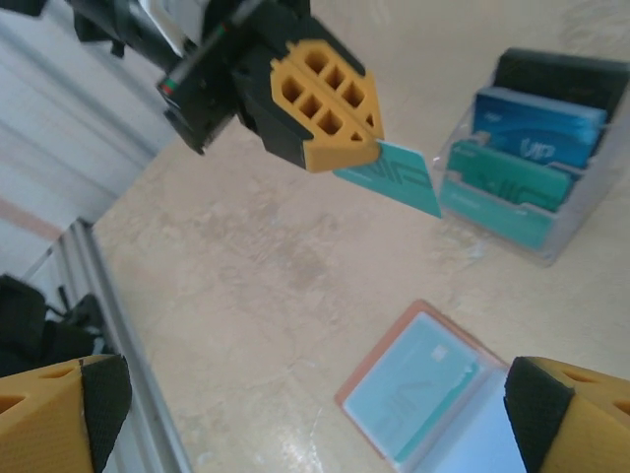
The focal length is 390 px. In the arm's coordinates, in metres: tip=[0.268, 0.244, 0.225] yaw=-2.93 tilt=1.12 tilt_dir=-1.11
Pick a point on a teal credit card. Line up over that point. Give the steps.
Teal credit card: at (425, 379)
Going straight down, the gripper lands at: (463, 447)
Gap right in the picture ≈ -0.017 m
Gap up in the picture ≈ 0.043 m
Picture right, in the arm's axes = (cos(yaw), sin(yaw)) = (cos(-2.93), sin(-2.93)) = (-0.978, -0.210)
Picture up, in the arm's axes = (-sin(yaw), cos(yaw)) = (0.210, -0.978)
Move = gap right × picture right + gap up × picture up = -0.017 × (-0.978, -0.210) + 0.043 × (0.210, -0.978) = (0.026, -0.038) m
Goal = tip + move = (0.268, 0.244) + (0.026, -0.038) = (0.294, 0.206) m
Distance to move = √(0.026² + (-0.038)²) = 0.046 m
Lined up before moving (within 0.02 m)? 0.046 ≥ 0.02, so no
